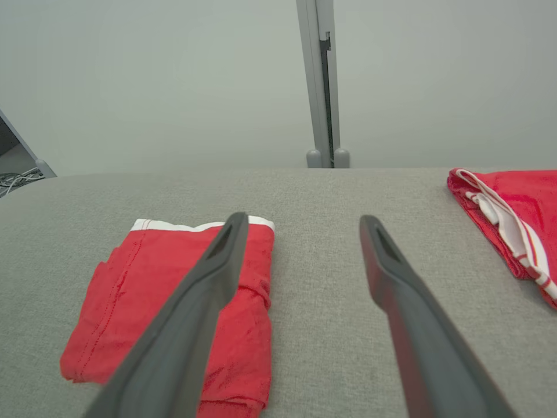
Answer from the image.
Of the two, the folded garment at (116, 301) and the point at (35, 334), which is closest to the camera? Closer: the folded garment at (116, 301)
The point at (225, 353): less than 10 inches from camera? Yes
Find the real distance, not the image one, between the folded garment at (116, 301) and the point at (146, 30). approx 24.8 inches
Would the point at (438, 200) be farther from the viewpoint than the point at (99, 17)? No
